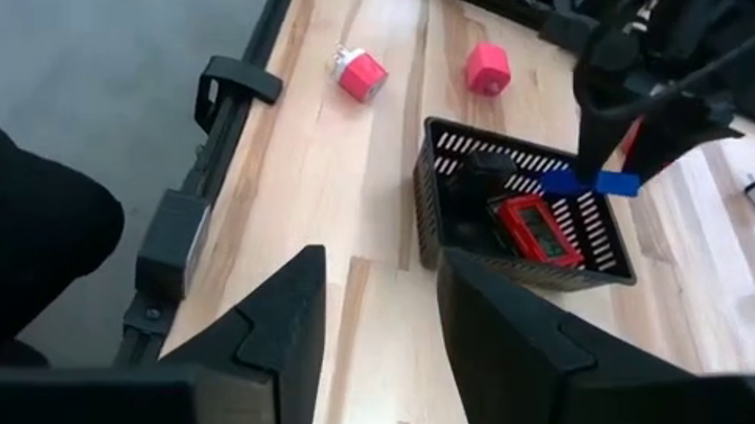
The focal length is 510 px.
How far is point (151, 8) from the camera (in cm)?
164.8
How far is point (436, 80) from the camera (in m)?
0.494
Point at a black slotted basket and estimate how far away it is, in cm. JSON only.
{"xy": [588, 226], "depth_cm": 39.5}
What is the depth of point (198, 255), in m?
0.297
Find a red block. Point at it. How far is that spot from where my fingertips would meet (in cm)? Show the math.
Where the fingertips would meet: at (384, 268), depth ~ 10.9 cm
Red block: at (486, 71), depth ~ 48.3 cm
Forward = object depth - fingertip depth = 48.3 - 10.9 = 37.4 cm
Right of the fingertips ~ 13.3 cm
Down from the fingertips ~ -12.3 cm
Straight-line distance = sqrt(forward**2 + right**2 + down**2) = sqrt(37.4**2 + 13.3**2 + (-12.3)**2) = 41.6 cm
